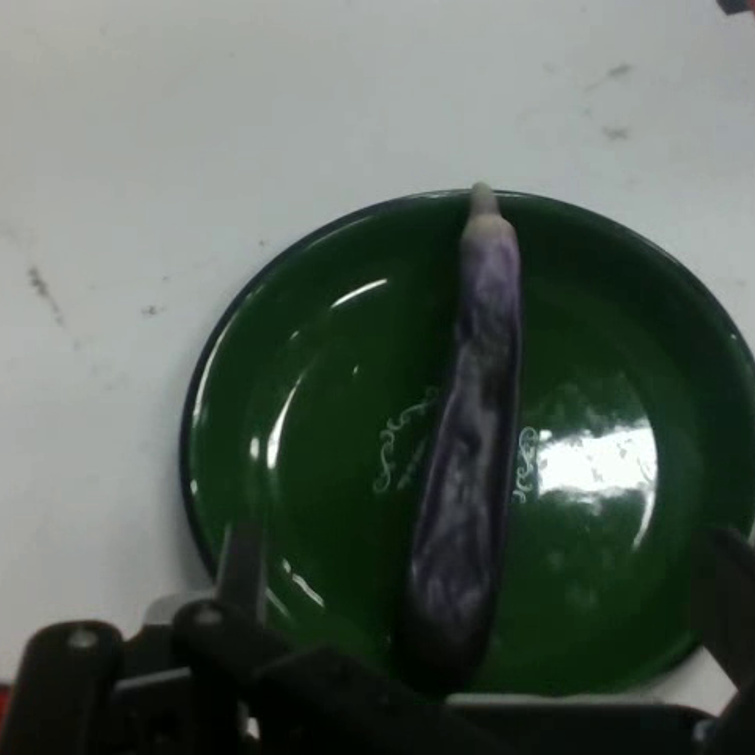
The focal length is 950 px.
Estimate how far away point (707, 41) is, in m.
0.48
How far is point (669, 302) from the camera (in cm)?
39.4
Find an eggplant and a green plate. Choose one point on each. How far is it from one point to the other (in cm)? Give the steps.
Eggplant: pixel (458, 541), depth ≈ 34.1 cm
Green plate: pixel (647, 436), depth ≈ 38.7 cm
Gap across the image ≈ 9.0 cm
Depth gap = 38.7 − 34.1 = 4.6 cm
Distance = √(gap across the image² + depth gap²) = √(9.0² + 4.6²) = 10.1 cm
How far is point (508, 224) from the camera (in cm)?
39.4
